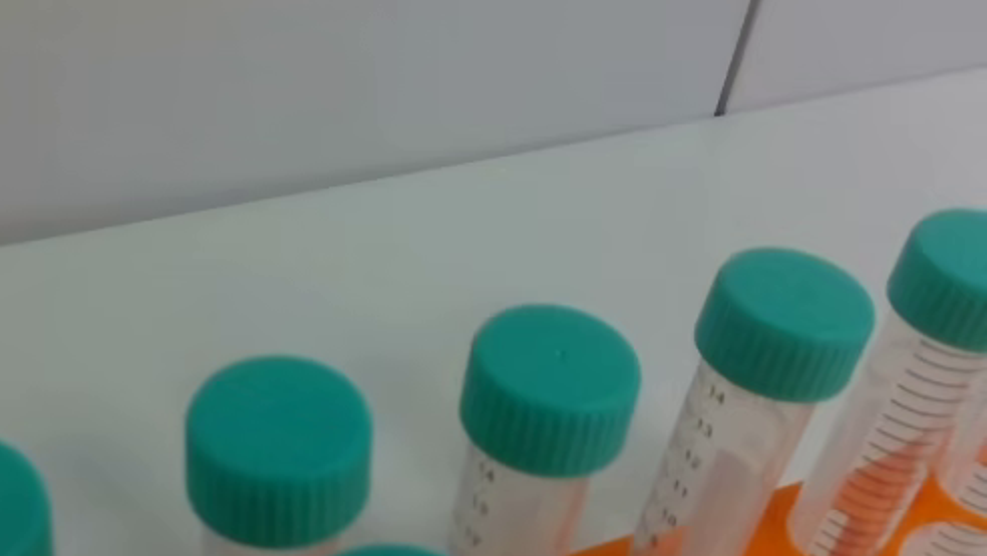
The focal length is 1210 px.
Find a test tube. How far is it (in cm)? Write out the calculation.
Location: (552, 374)
Edges: (466, 432), (603, 466)
Size in pixels = √((603 - 466)² + (466 - 432)²) = 141 px
True size ≈ 1.7 cm
Depth = focal length × true size / size in pixels = 1210 × 1.7 / 141 = 14.6 cm
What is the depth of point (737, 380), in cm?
16.7
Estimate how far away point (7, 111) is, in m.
0.342
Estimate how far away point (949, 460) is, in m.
0.232
